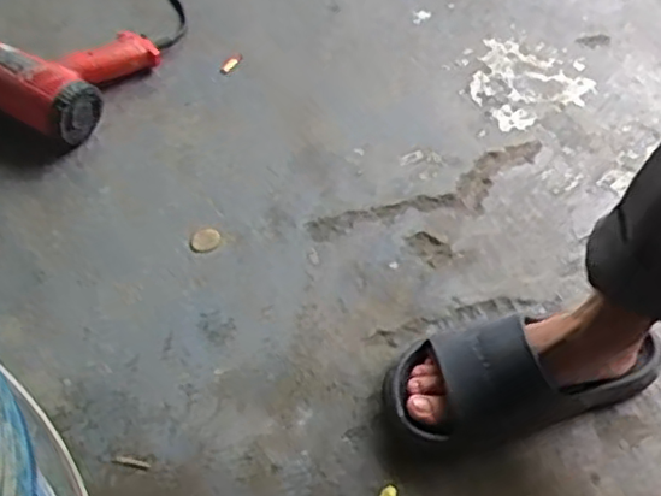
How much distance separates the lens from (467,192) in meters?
0.909

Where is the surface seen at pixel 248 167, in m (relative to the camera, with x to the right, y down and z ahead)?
(-0.095, -0.093, 0.890)

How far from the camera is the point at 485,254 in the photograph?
85.6 cm

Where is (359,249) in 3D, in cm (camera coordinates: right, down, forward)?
(3.2, 0.2, 84.8)

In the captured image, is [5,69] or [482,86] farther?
[482,86]

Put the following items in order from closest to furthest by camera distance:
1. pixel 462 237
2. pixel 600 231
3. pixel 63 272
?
pixel 600 231 → pixel 63 272 → pixel 462 237

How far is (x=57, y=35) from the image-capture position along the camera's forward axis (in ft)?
3.287

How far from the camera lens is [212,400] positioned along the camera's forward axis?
28.81 inches

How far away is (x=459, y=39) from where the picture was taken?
1.057 metres

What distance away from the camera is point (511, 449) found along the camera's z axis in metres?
0.725

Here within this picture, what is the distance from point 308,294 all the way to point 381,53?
40.4 cm

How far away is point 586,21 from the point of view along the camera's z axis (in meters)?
1.092

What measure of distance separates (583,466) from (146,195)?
0.521 m

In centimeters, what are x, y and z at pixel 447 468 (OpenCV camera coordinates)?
(10.7, 20.2, 71.6)

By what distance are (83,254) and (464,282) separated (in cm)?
40.4

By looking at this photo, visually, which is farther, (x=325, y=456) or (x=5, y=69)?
(x=5, y=69)

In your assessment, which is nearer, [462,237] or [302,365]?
[302,365]

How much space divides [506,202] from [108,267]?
45.3 cm

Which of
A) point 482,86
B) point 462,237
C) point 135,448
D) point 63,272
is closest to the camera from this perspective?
point 135,448

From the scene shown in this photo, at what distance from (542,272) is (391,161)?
8.54 inches

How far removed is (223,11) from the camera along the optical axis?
1.052 m

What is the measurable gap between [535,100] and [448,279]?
1.029ft

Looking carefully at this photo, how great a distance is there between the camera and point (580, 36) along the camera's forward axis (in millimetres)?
1072
